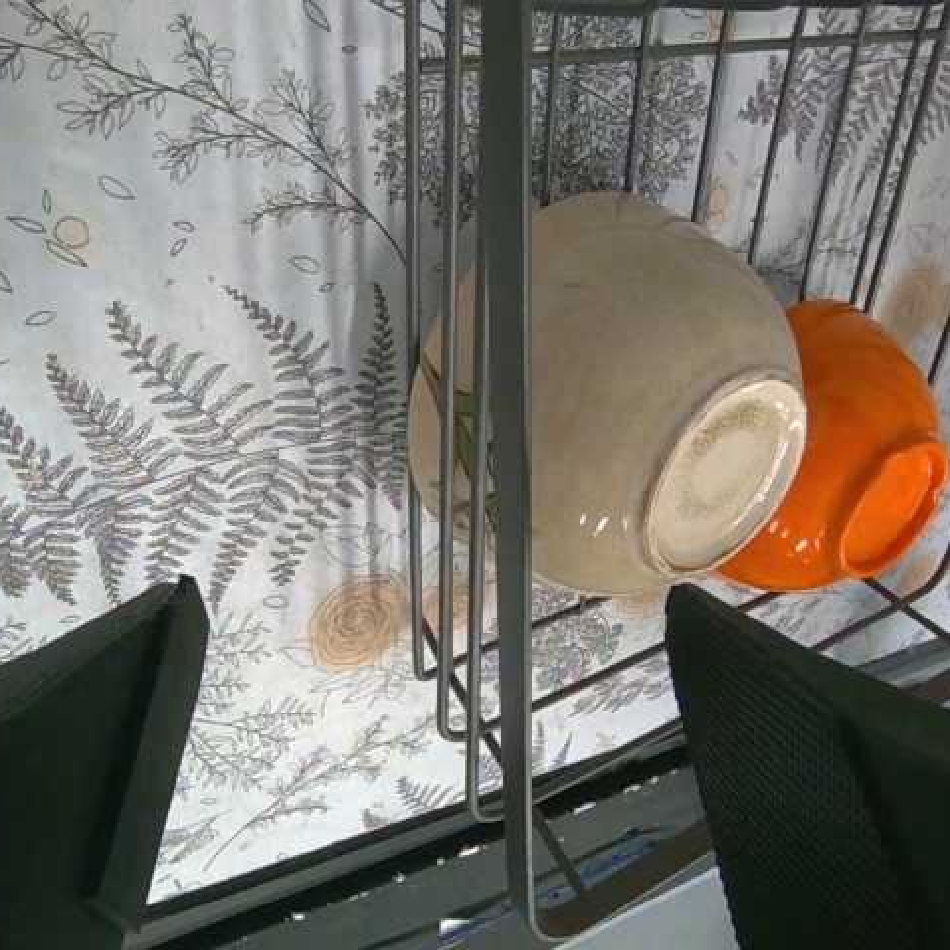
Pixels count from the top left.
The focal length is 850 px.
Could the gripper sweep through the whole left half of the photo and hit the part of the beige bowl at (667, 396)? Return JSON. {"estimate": "no"}
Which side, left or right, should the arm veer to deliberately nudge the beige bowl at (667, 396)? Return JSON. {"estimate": "right"}
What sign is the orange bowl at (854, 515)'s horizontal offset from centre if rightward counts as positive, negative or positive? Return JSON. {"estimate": "positive"}
